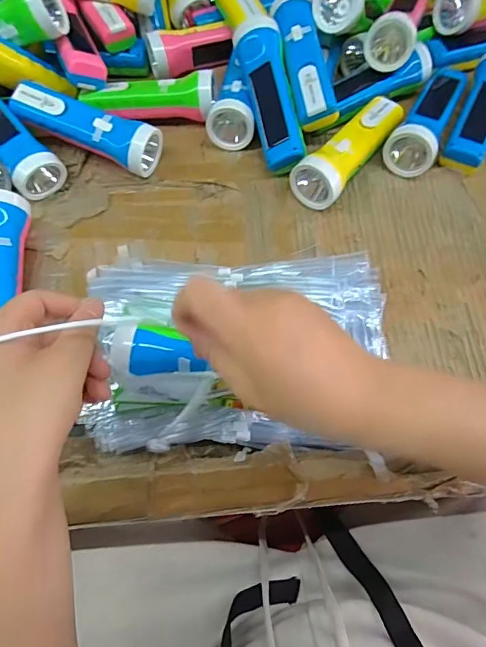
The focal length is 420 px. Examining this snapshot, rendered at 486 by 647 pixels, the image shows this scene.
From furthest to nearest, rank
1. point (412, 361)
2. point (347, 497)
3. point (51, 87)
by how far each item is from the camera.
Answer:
point (51, 87), point (412, 361), point (347, 497)

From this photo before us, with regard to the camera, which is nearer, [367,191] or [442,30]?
[367,191]

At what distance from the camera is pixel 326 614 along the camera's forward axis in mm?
342

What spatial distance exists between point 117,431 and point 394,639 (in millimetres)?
271

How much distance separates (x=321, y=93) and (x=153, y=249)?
241 millimetres

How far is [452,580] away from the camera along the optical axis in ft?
1.358

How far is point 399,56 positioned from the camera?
45.8cm

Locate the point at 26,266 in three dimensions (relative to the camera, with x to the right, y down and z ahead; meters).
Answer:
(-0.220, -0.058, 0.426)

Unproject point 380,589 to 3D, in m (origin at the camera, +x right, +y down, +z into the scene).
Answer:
(0.122, 0.237, 0.373)

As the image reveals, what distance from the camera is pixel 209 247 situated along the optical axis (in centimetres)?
44.2

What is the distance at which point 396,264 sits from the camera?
429mm

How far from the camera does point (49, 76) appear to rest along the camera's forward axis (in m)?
0.486

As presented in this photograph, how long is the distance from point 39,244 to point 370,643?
469mm

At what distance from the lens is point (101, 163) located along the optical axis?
0.484 meters

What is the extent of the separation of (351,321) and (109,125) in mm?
326

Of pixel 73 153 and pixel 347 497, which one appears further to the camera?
pixel 73 153

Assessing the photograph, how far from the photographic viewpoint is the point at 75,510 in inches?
12.79

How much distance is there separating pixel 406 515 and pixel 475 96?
0.486m

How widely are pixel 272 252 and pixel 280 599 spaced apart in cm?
35.7

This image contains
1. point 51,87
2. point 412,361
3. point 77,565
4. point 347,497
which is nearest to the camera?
point 347,497

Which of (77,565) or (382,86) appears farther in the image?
(382,86)

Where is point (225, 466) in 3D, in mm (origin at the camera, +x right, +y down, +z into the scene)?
(-14, 110, 324)

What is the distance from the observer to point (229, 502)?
13.25 inches
